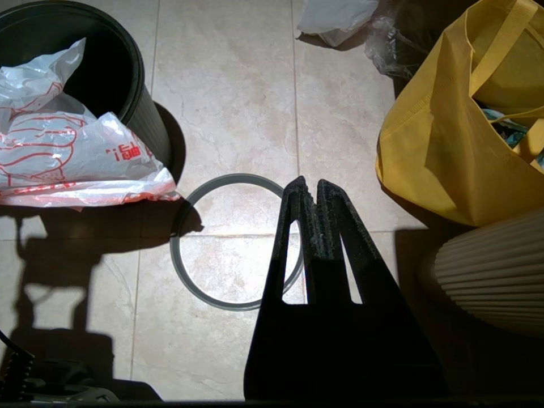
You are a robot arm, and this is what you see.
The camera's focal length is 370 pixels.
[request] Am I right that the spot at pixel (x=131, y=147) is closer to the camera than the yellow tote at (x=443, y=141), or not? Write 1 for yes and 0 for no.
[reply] 1
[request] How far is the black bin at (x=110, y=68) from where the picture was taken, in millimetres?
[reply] approximately 609 millimetres
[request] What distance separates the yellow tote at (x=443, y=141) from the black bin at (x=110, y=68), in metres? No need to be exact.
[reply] approximately 0.54 metres
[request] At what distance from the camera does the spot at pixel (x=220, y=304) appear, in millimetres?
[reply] approximately 662 millimetres
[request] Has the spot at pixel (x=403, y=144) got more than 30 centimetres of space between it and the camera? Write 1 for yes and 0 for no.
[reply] 1
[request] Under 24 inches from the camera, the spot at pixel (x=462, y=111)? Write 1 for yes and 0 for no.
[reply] 1
